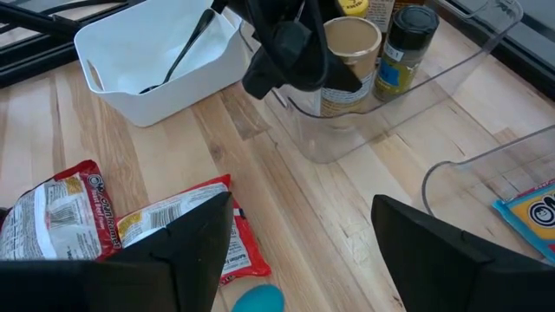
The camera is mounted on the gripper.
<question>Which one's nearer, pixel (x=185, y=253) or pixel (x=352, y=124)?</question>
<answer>Pixel (x=185, y=253) is nearer the lens.</answer>
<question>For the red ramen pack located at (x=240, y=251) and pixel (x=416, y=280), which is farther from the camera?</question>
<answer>the red ramen pack located at (x=240, y=251)</answer>
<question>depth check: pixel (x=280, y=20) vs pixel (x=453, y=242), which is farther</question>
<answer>That's pixel (x=280, y=20).</answer>
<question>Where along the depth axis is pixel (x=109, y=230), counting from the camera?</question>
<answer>11.7 in, roughly.</answer>
